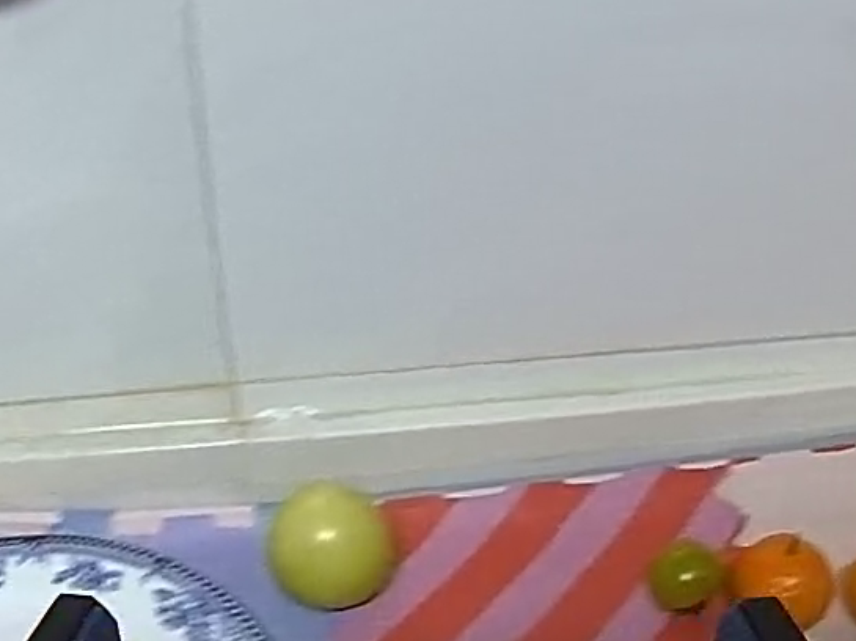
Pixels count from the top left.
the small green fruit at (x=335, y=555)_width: 5 cm
